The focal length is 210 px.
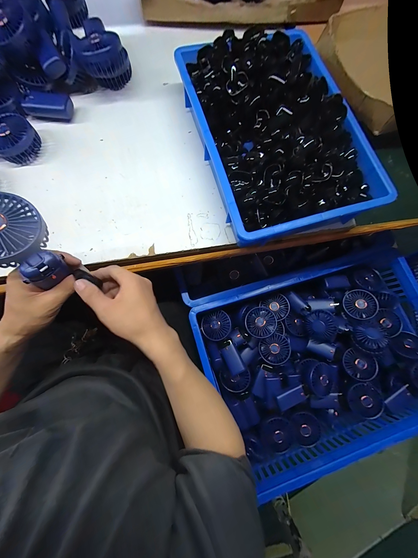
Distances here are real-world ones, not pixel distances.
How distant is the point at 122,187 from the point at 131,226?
0.313 feet

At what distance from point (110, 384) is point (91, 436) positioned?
132 millimetres

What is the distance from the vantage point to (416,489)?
538 mm

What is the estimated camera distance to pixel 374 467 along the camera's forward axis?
0.640m

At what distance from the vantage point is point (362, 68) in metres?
0.597

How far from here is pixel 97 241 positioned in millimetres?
396

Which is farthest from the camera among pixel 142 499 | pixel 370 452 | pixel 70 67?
pixel 370 452

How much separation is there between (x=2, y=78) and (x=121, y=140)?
0.785 ft

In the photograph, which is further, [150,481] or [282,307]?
[282,307]

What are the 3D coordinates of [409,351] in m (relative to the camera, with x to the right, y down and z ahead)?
(0.602, 0.217, 0.631)

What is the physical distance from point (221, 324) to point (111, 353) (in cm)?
29.0

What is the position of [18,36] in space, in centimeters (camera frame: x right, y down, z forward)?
(-34.2, -43.5, 37.7)

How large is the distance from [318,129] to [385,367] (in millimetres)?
703

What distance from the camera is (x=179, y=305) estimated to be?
60.4 centimetres

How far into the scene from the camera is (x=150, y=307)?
28.7cm

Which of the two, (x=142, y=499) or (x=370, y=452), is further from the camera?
(x=370, y=452)

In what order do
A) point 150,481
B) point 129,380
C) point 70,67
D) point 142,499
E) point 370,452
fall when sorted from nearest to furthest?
point 142,499
point 150,481
point 129,380
point 70,67
point 370,452

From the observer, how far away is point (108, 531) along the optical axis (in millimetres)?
155

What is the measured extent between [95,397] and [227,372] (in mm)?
366

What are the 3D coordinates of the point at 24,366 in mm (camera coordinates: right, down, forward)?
(-418, 198, 476)

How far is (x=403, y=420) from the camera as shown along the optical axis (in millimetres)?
559

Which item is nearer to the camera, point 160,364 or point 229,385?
point 160,364

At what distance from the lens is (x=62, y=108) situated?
1.440 ft
